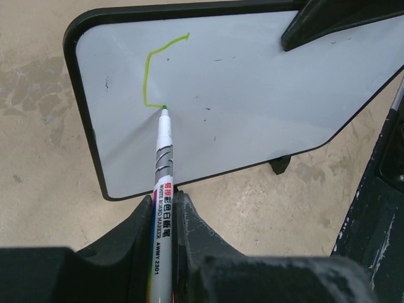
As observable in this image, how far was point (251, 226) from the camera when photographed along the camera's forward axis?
0.347 meters

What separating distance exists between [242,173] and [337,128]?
12.4 cm

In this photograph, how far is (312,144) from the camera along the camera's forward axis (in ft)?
1.129

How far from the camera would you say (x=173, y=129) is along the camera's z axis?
21.1cm

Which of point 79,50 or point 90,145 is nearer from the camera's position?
point 79,50

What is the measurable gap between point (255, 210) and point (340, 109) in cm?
15.4

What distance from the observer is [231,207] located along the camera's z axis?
0.345 meters

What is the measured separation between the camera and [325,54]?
20.7 cm

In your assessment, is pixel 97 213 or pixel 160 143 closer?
pixel 160 143

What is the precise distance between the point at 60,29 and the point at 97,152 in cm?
23.7

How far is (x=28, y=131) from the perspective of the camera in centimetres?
29.5

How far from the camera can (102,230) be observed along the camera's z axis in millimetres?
293

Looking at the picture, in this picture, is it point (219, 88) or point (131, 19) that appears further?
point (219, 88)

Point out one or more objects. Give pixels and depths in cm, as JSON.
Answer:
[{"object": "white-and-silver whiteboard marker", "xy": [163, 171], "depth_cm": 14.3}]

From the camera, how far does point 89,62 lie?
5.34 inches

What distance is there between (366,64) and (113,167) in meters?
0.230

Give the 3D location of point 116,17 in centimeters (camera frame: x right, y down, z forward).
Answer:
(-4.0, -6.2, 12.3)

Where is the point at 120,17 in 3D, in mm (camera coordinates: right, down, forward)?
(-38, -62, 124)
